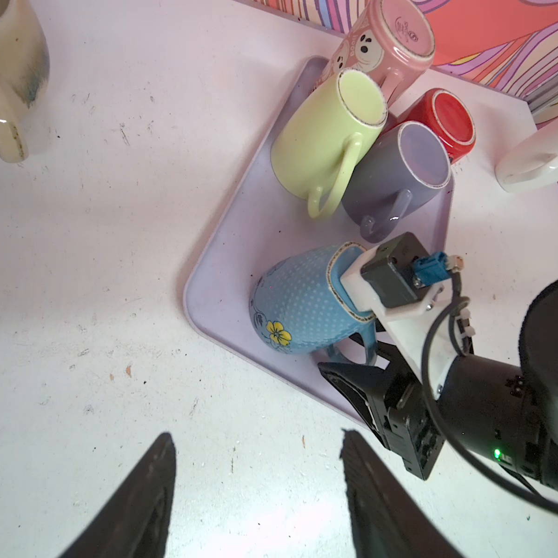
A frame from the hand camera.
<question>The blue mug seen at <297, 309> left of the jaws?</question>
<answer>No</answer>
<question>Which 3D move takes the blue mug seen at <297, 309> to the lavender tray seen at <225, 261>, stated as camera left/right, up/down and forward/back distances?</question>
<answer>Left by 0.060 meters / up by 0.036 meters / forward by 0.067 meters</answer>
